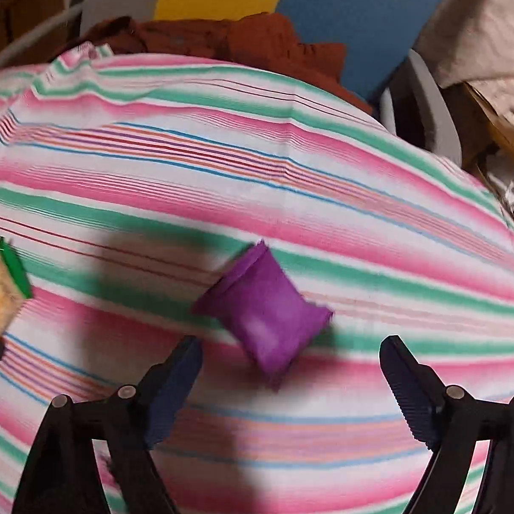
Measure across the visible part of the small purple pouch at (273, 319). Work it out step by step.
True span ~ 5.4 cm
Endpoints: (225, 274), (304, 347)
Span in the image = sqrt((304 - 225)**2 + (347 - 274)**2) = 108 px
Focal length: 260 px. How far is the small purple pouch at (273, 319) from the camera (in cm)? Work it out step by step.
Depth = focal length * true span / span in the image = 260 * 5.4 / 108 = 13.0 cm
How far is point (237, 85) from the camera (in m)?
0.194
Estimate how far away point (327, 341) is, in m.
0.154
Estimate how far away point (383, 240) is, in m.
0.191
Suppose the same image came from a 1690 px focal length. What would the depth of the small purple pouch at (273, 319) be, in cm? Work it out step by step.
Depth = focal length * true span / span in the image = 1690 * 5.4 / 108 = 84.5 cm
